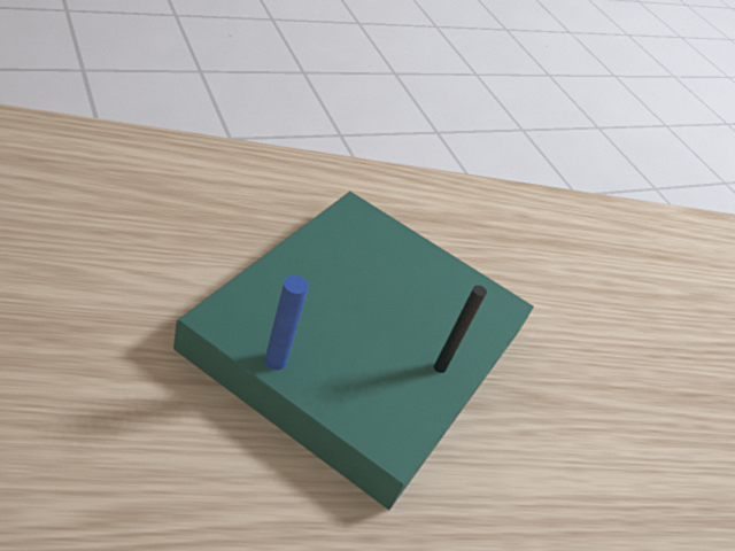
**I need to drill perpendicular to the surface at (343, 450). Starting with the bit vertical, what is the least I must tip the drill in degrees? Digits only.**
89

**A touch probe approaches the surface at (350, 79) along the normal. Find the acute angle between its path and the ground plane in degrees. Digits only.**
90

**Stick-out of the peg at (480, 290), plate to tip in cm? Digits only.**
4.0

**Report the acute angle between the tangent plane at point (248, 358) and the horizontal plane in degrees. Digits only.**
0

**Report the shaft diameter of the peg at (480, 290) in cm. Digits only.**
0.5

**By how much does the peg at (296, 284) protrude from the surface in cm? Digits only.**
3.7

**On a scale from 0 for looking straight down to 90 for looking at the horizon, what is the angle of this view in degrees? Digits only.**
47

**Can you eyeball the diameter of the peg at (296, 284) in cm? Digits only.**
0.7

